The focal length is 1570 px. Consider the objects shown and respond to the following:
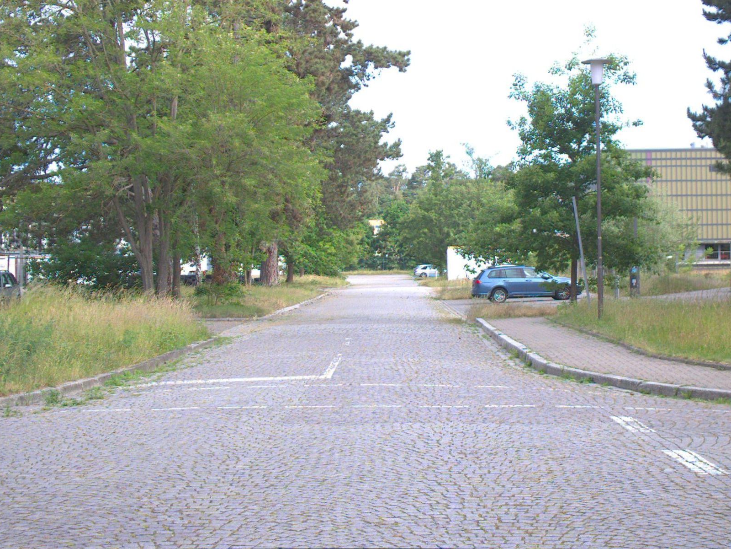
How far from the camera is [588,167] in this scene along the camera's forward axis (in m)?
41.7

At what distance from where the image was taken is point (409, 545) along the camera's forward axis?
8.14 meters

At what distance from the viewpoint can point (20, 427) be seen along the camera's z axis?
1472 cm

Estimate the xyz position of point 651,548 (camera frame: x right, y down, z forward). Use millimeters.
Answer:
(1458, 1389, 8004)

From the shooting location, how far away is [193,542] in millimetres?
8395

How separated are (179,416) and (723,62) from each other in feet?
71.9

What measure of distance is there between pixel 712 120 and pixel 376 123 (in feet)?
141

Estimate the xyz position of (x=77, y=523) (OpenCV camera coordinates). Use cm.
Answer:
(-165, 142, 899)

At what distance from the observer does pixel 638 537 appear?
830 centimetres

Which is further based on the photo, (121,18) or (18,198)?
(18,198)

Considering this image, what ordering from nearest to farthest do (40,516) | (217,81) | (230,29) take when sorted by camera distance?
(40,516) → (217,81) → (230,29)

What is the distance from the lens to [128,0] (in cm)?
4793

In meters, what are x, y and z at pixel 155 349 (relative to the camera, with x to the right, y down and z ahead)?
(-3.42, 1.21, 25.47)

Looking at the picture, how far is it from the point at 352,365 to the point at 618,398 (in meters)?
5.87

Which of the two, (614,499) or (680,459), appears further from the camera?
(680,459)

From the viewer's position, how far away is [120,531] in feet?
28.6

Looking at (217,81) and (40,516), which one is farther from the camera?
(217,81)

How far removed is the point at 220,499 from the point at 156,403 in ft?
24.9

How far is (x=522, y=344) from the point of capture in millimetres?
28693

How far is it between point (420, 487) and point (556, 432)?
148 inches

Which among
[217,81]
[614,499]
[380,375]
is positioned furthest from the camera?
[217,81]

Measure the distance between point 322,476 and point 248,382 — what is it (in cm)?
915

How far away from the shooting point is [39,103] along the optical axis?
2145 inches
